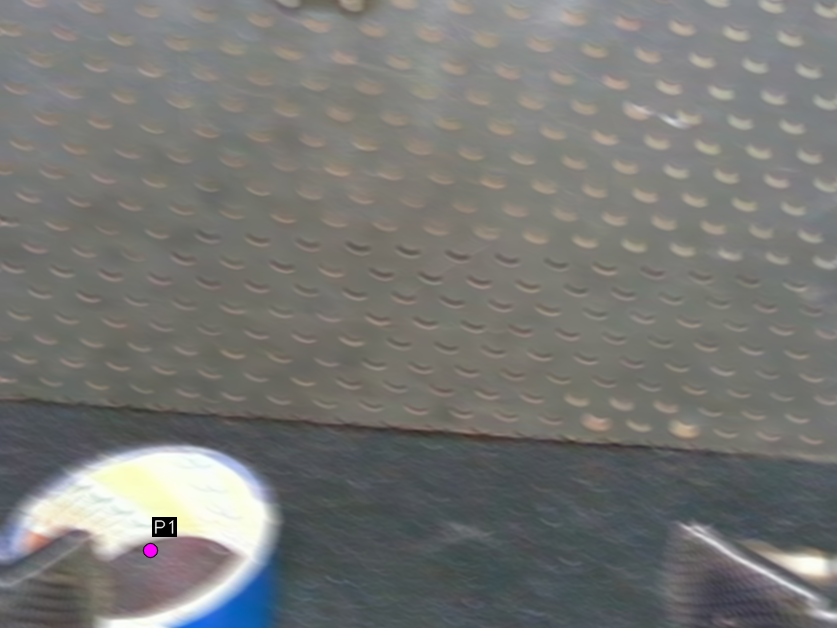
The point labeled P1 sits 22 cm from the gripper's fingertips.
